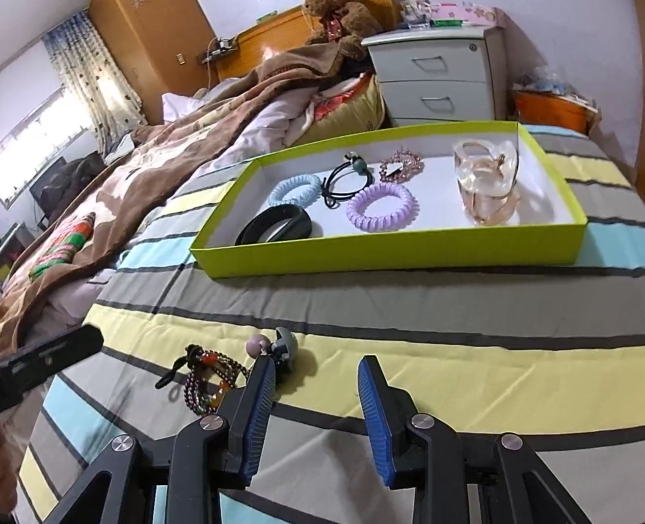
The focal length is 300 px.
3D dist the grey nightstand near (x=439, y=78) to the pinkish ball near (x=256, y=345) (meters) ... 0.93
depth reading for the lime-green box near (x=390, y=254) (meters) ... 0.17
d(pixel (x=345, y=205), the teal bead near (x=359, y=166)) (meters) ... 0.05
closest to lens, the teal bead near (x=359, y=166) or the grey nightstand near (x=439, y=78) ... teal bead
true distance the lime-green box near (x=390, y=254) to pixel (x=280, y=523) (meters) ... 0.16
proximity winner pixel (x=441, y=309) vs pixel (x=345, y=205) ... pixel (x=441, y=309)
the pinkish ball near (x=256, y=345) depth (from camera) (meters) ... 0.16
pixel (x=203, y=351) distance from viewpoint (meters) ... 0.18
